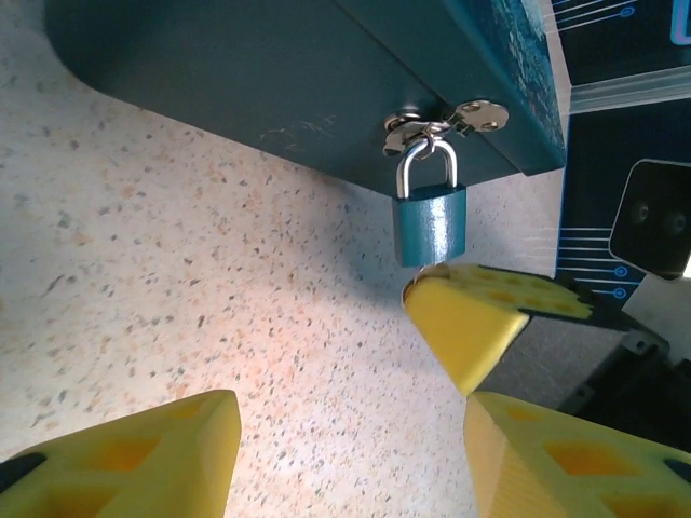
<question>Quick check: fingertips to the padlock, along the approach axis, how far? (in cm) Round it. Say it as you would aloud.</question>
<answer>Six centimetres.</answer>
<question>Left or right of the gripper: the padlock?</question>
<answer>Right.</answer>
<question>Am I supposed to move up or down in my camera frame to point at the padlock?</question>
<answer>Up.</answer>
